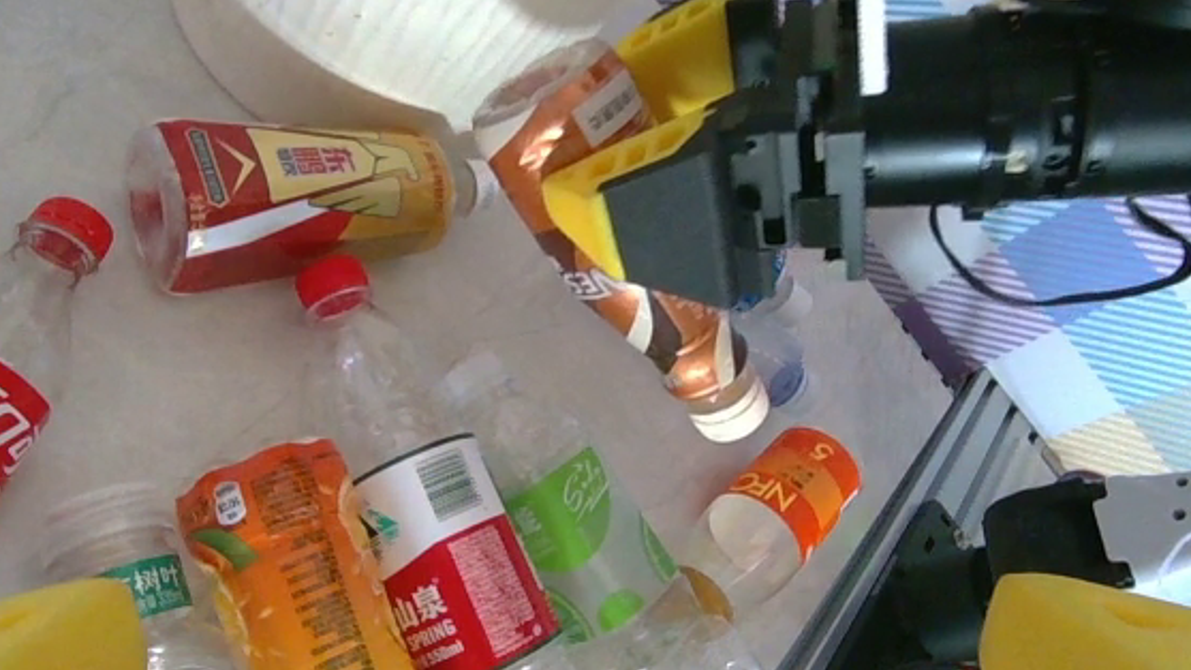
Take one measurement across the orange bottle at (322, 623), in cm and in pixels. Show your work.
Real size ≈ 5.1 cm
Endpoints: (243, 655), (386, 598)
Apparent size = √((386 - 243)² + (655 - 598)²) = 154 px
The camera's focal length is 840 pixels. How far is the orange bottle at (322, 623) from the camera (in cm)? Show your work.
Depth = focal length × real size / apparent size = 840 × 5.1 / 154 = 27.8 cm
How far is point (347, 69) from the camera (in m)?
0.407
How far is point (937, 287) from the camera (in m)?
0.783
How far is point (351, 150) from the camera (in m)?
0.390
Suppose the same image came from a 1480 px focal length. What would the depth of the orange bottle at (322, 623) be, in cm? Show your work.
Depth = focal length × real size / apparent size = 1480 × 5.1 / 154 = 49.0 cm
